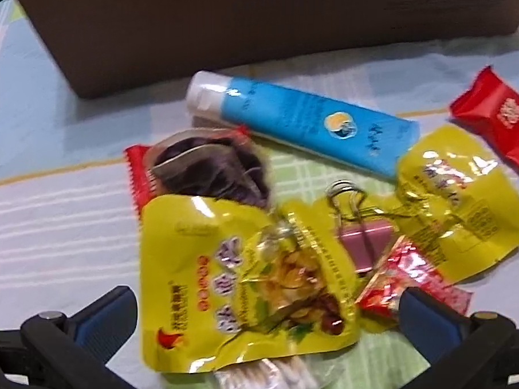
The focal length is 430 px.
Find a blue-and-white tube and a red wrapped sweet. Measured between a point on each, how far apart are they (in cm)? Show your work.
Blue-and-white tube: pixel (305, 121), depth ≈ 23.9 cm
Red wrapped sweet: pixel (506, 127), depth ≈ 23.7 cm
Difference across the image ≈ 12.9 cm
Depth difference = 23.9 - 23.7 = 0.2 cm
Straight-line distance = √(difference across the image² + depth difference²) = √(12.9² + 0.2²) = 12.9 cm
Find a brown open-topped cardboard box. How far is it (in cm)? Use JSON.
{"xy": [276, 12], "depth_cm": 23.9}
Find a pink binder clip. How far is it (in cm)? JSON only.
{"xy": [371, 244], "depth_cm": 20.3}
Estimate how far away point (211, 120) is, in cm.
26.2
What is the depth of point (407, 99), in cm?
26.3
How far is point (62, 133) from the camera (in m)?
0.265
